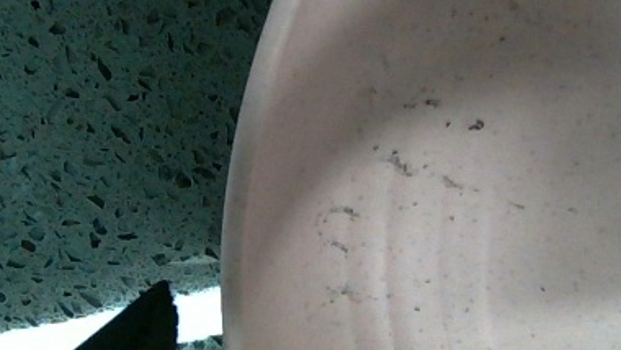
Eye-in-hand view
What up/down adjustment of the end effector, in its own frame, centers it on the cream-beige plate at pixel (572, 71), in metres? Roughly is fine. up: 0.03 m
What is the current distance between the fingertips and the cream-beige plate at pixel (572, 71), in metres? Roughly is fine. 0.04 m
